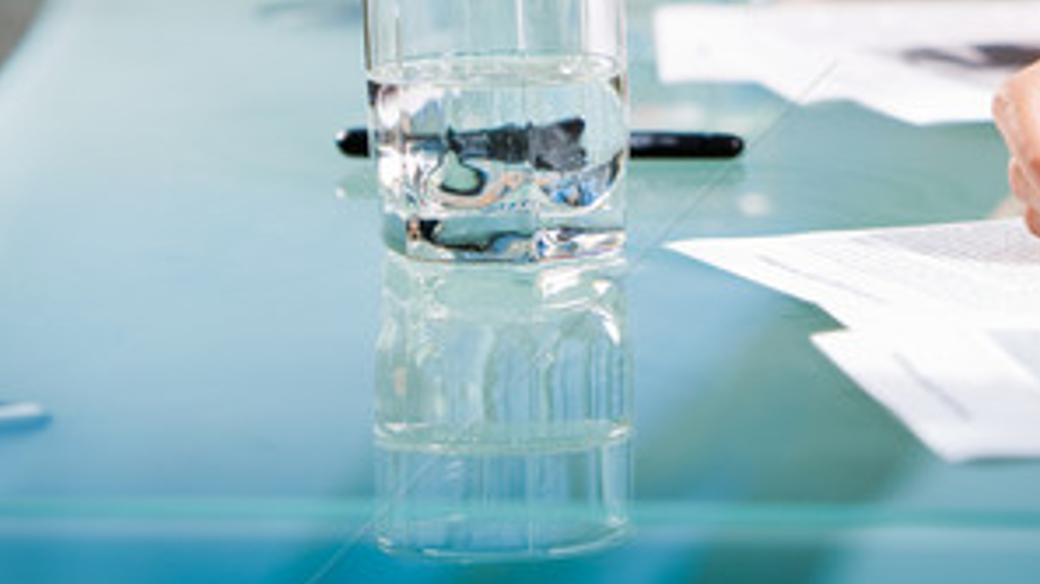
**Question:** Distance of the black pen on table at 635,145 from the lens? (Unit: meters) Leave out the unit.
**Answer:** 1.42

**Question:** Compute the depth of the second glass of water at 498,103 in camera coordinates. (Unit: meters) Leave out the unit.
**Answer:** 1.29

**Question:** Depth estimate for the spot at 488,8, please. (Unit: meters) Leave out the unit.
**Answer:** 1.32

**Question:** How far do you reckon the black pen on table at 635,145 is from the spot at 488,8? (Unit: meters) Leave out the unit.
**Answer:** 0.11

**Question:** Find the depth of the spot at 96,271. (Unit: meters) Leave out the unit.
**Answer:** 1.29

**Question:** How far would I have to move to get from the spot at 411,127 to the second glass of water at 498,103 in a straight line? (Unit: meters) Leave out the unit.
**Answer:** 0.03

